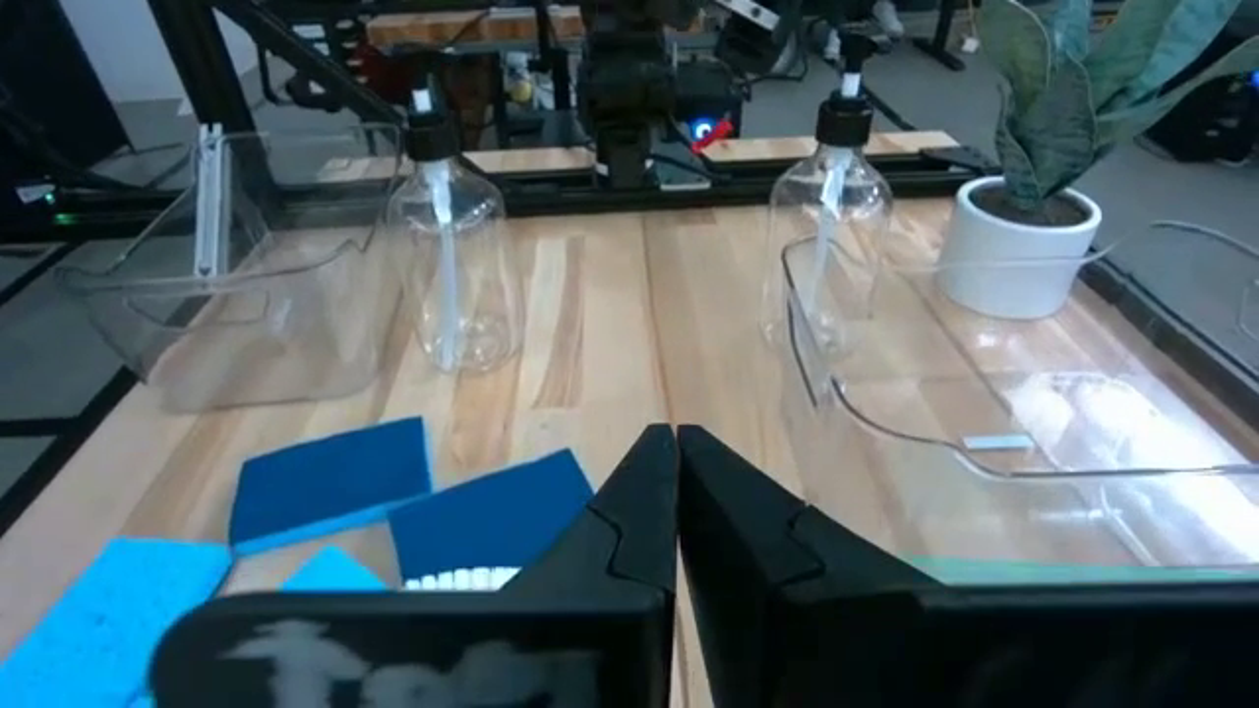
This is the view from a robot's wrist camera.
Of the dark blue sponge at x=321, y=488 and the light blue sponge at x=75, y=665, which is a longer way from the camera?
the dark blue sponge
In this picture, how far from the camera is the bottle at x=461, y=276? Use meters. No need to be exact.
Approximately 0.41 meters.
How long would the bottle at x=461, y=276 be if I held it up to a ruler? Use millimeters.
I make the bottle at x=461, y=276 about 184 millimeters.
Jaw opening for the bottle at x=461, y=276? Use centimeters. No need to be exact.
The bottle at x=461, y=276: about 6 centimeters.
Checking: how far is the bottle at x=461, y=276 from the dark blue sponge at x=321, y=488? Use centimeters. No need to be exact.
About 15 centimeters.
